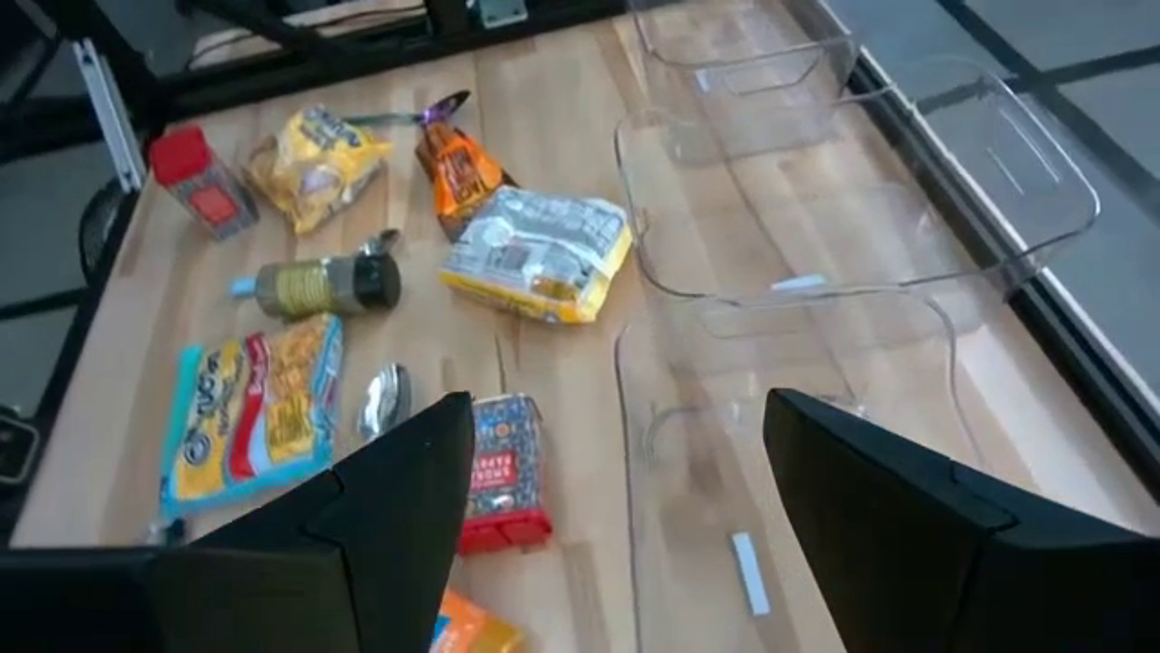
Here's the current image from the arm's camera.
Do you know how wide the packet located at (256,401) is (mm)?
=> 126
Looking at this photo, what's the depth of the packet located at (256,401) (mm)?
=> 401
